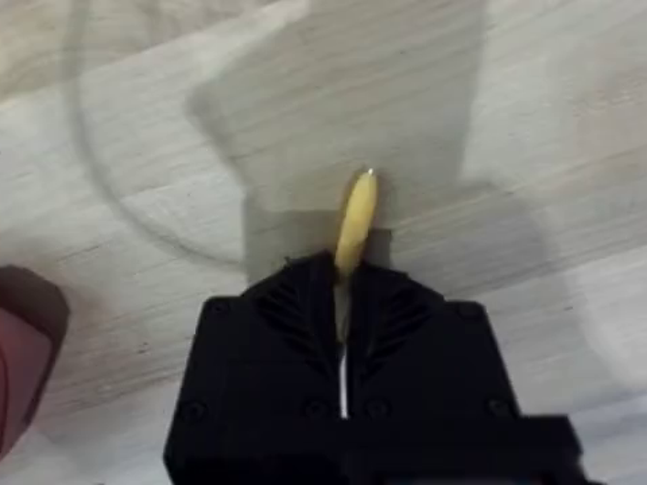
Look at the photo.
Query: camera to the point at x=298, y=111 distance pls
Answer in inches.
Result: Roughly 7.0 inches from the viewpoint.
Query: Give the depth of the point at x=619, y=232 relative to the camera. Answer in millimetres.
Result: Approximately 200 millimetres.
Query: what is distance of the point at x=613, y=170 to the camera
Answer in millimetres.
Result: 188 millimetres.
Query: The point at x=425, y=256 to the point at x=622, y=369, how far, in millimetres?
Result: I get 119 millimetres.
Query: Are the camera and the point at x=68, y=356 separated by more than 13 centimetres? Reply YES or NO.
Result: YES
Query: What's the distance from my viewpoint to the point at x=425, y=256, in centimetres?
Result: 20.5 centimetres, roughly.
